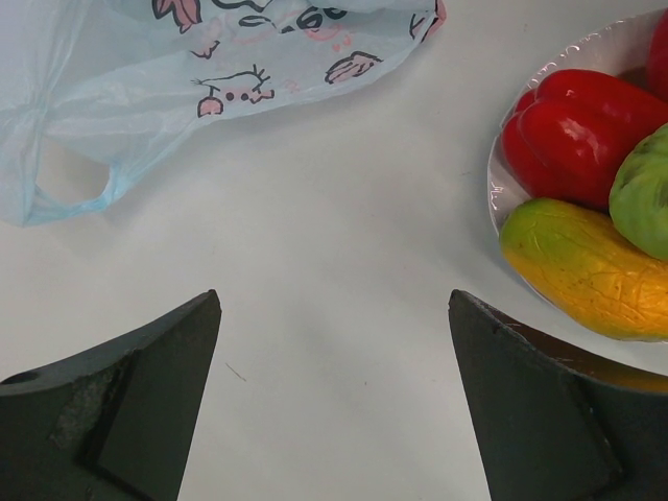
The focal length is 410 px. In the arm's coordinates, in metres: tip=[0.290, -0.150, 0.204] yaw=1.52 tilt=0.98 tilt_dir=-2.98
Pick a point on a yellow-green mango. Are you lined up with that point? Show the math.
Yellow-green mango: pixel (567, 249)
Going straight down, the gripper lands at: (408, 289)
Offset right in the image ≈ 0.100 m
Offset up in the image ≈ 0.023 m
Image right, in the arm's axes = (cos(yaw), sin(yaw)) = (cos(1.52), sin(1.52)) = (0.051, 0.999)
Image up, in the arm's axes = (-sin(yaw), cos(yaw)) = (-0.999, 0.051)
Move = offset right · image right + offset up · image up = 0.100 · (0.051, 0.999) + 0.023 · (-0.999, 0.051) = (-0.018, 0.101) m
New position = tip + move = (0.290, -0.150) + (-0.018, 0.101) = (0.272, -0.049) m
Distance to move = √((-0.018)² + 0.101²) = 0.103 m
Lined up (within 0.02 m)? 0.103 ≥ 0.02, so no
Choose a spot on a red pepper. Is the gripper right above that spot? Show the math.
Red pepper: pixel (574, 127)
Going straight down, the gripper lands at: (408, 289)
Offset right in the image ≈ 0.105 m
Offset up in the image ≈ 0.087 m
Image right, in the arm's axes = (cos(yaw), sin(yaw)) = (cos(1.52), sin(1.52)) = (0.051, 0.999)
Image up, in the arm's axes = (-sin(yaw), cos(yaw)) = (-0.999, 0.051)
Move = offset right · image right + offset up · image up = 0.105 · (0.051, 0.999) + 0.087 · (-0.999, 0.051) = (-0.082, 0.109) m
New position = tip + move = (0.290, -0.150) + (-0.082, 0.109) = (0.208, -0.041) m
Distance to move = √((-0.082)² + 0.109²) = 0.136 m
Lined up (within 0.02 m)? 0.136 ≥ 0.02, so no
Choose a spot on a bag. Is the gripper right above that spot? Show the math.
Bag: pixel (112, 78)
Going straight down, the gripper lands at: (408, 289)
Offset right in the image ≈ -0.197 m
Offset up in the image ≈ 0.157 m
Image right, in the arm's axes = (cos(yaw), sin(yaw)) = (cos(1.52), sin(1.52)) = (0.051, 0.999)
Image up, in the arm's axes = (-sin(yaw), cos(yaw)) = (-0.999, 0.051)
Move = offset right · image right + offset up · image up = -0.197 · (0.051, 0.999) + 0.157 · (-0.999, 0.051) = (-0.167, -0.189) m
New position = tip + move = (0.290, -0.150) + (-0.167, -0.189) = (0.123, -0.339) m
Distance to move = √((-0.167)² + (-0.189)²) = 0.252 m
Lined up (within 0.02 m)? 0.252 ≥ 0.02, so no
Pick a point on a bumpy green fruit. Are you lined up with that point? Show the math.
Bumpy green fruit: pixel (639, 193)
Going straight down, the gripper lands at: (408, 289)
Offset right in the image ≈ 0.122 m
Offset up in the image ≈ 0.045 m
Image right, in the arm's axes = (cos(yaw), sin(yaw)) = (cos(1.52), sin(1.52)) = (0.051, 0.999)
Image up, in the arm's axes = (-sin(yaw), cos(yaw)) = (-0.999, 0.051)
Move = offset right · image right + offset up · image up = 0.122 · (0.051, 0.999) + 0.045 · (-0.999, 0.051) = (-0.039, 0.124) m
New position = tip + move = (0.290, -0.150) + (-0.039, 0.124) = (0.251, -0.026) m
Distance to move = √((-0.039)² + 0.124²) = 0.130 m
Lined up (within 0.02 m)? 0.130 ≥ 0.02, so no
